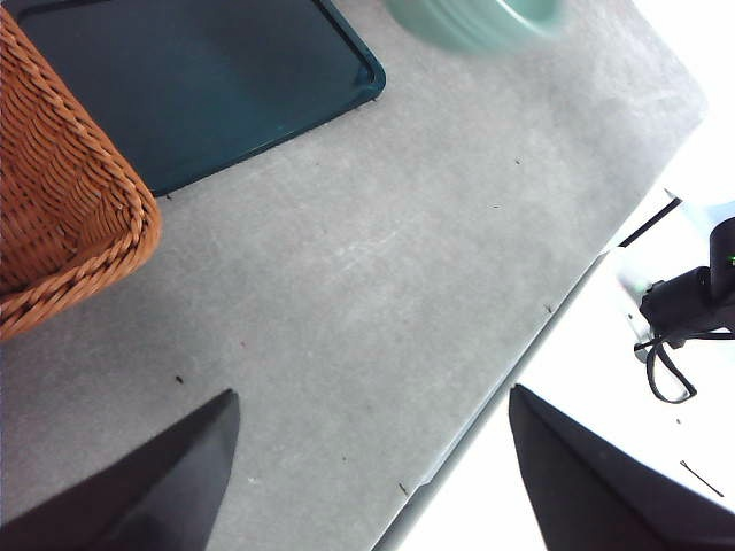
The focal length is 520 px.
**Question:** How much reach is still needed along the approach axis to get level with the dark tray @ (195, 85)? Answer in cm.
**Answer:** 30.8 cm.

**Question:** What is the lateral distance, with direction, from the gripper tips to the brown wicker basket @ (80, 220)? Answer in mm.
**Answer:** Approximately 165 mm left.

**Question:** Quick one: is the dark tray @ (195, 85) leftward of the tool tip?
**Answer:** Yes

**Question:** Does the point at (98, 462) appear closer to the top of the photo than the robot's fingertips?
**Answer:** No.

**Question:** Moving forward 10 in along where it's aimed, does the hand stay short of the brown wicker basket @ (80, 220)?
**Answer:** No

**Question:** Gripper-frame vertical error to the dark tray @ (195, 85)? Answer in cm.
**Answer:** Move 6.8 cm up.

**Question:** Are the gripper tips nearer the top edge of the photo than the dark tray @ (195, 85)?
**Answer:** No.

